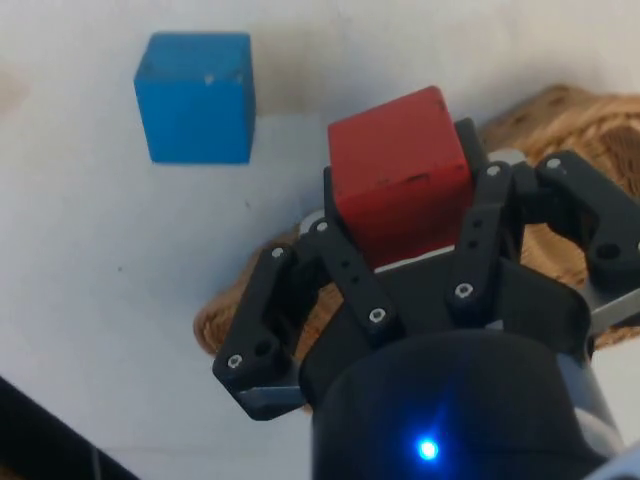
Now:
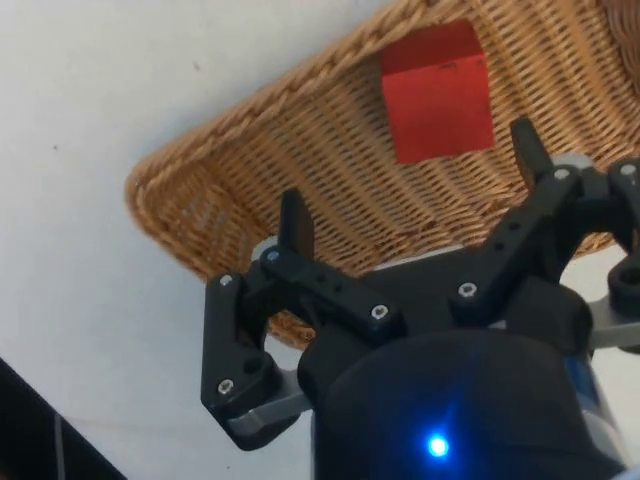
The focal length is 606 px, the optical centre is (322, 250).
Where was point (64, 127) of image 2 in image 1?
[127, 255]
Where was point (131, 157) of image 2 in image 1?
[187, 273]
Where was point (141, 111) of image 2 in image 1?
[196, 239]
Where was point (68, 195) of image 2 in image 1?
[130, 304]
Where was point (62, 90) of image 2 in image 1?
[126, 228]
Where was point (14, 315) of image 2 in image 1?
[81, 395]
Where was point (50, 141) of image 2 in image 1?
[115, 265]
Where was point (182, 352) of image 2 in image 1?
[233, 415]
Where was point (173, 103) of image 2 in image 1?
[225, 232]
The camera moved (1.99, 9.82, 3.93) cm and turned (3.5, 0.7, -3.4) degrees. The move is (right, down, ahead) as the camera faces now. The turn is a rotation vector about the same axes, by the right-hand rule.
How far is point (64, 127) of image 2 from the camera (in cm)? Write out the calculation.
In image 1: (127, 255)
Lens distortion: small
Without the rotation = (127, 255) rotated by (-3.5, -0.7, 3.4) degrees = (117, 280)
Disparity in y = 280 − 127 = 153 px
Pixels from centre = 280 − 250 = 30 px
Depth = (focal length × move down − pixels from centre × move ahead) / disparity = (606 × 9.82 − 30 × 3.93) / 153 = (5950.92 − 117.9) / 153 = 5833.02 / 153 = 38.1 cm
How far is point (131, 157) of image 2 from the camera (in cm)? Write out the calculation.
In image 1: (187, 273)
Lens distortion: small
Without the rotation = (187, 273) rotated by (-3.5, -0.7, 3.4) degrees = (176, 302)
Disparity in y = 302 − 157 = 145 px
Pixels from centre = 302 − 250 = 52 px
Depth = (focal length × move down − pixels from centre × move ahead) / disparity = (606 × 9.82 − 52 × 3.93) / 145 = (5950.92 − 204.36) / 145 = 5746.56 / 145 = 39.6 cm
